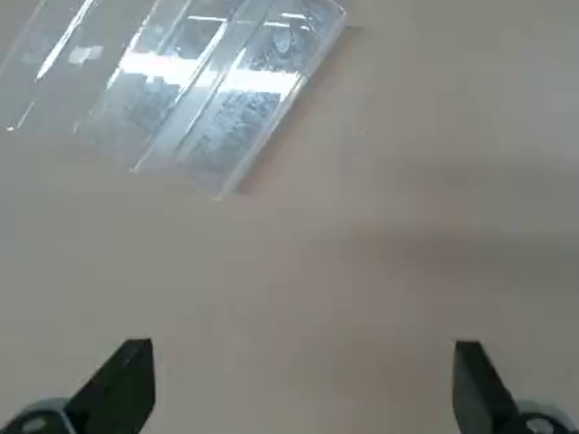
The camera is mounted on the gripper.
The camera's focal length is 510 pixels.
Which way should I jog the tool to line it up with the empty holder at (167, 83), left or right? left
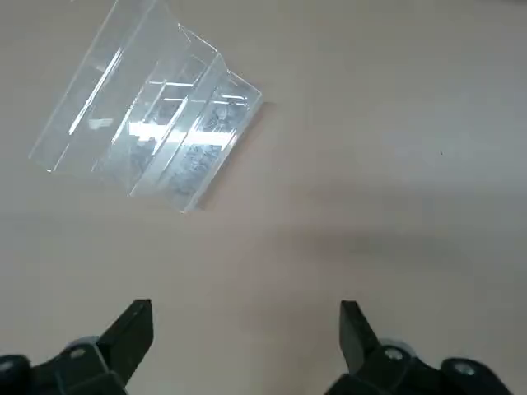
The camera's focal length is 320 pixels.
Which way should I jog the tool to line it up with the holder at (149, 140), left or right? left
